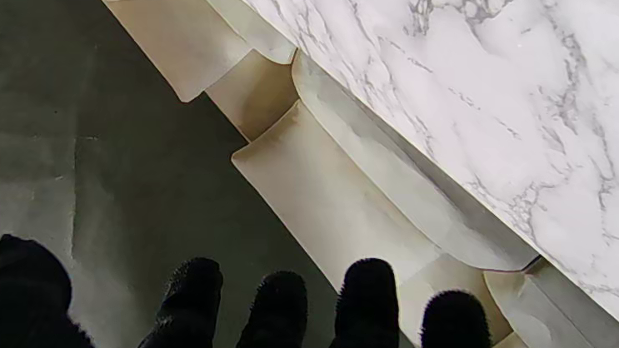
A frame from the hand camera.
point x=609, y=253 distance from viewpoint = 32.7 centimetres.
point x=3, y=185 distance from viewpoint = 68.7 centimetres.
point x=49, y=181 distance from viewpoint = 68.1 centimetres.
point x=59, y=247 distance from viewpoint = 65.2 centimetres.
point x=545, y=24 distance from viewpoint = 22.3 centimetres.
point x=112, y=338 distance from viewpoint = 60.9 centimetres.
